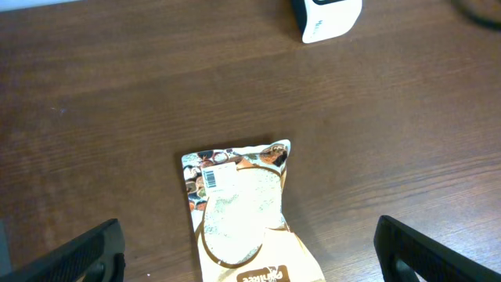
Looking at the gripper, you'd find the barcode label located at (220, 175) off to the left in this shot.
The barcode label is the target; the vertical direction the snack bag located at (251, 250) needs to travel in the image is up.
